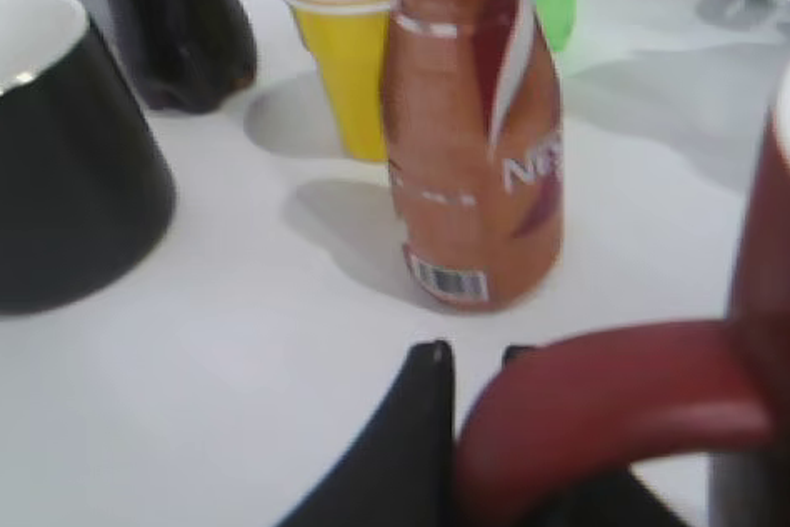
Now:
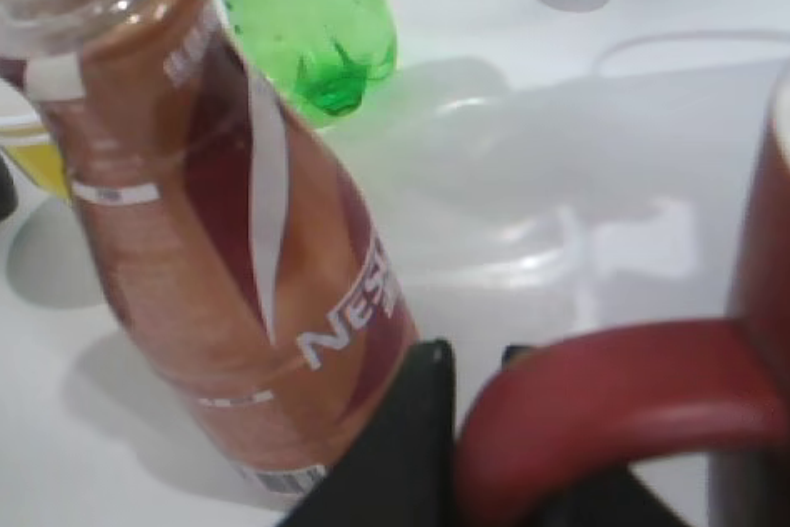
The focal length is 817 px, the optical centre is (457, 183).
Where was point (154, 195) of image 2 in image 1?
[453, 33]
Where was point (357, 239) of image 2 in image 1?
[554, 114]
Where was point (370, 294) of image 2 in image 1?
[553, 155]
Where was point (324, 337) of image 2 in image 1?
[519, 169]
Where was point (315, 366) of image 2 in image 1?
[507, 188]
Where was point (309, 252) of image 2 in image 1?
[527, 106]
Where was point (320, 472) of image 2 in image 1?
[480, 283]
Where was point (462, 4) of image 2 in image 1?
[631, 6]
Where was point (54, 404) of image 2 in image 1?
[276, 214]
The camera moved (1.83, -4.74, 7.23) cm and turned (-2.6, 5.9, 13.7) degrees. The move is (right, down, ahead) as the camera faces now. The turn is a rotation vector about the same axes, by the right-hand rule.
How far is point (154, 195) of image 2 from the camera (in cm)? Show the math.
Match in image 1: (453, 33)
Lens distortion: small
Without the rotation = (453, 33) rotated by (2.6, -5.9, -13.7) degrees = (328, 9)
Parallax in y = 9 − 195 = -186 px
Pixels from centre = 9 − 183 = -174 px
Depth = (focal length × move down − pixels from centre × move ahead) ÷ parallax = (817 × (-4.74) − (-174) × 7.23) ÷ (-186) = (-3872.58 − (-1258.02)) ÷ (-186) = -2614.56 ÷ (-186) = 14.1 cm
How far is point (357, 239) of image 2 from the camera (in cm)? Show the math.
Match in image 1: (554, 114)
Lens distortion: small
Without the rotation = (554, 114) rotated by (2.6, -5.9, -13.7) degrees = (447, 66)
Parallax in y = 66 − 239 = -173 px
Pixels from centre = 66 − 183 = -117 px
Depth = (focal length × move down − pixels from centre × move ahead) ÷ parallax = (817 × (-4.74) − (-117) × 7.23) ÷ (-173) = (-3872.58 − (-845.91)) ÷ (-173) = -3026.67 ÷ (-173) = 17.5 cm
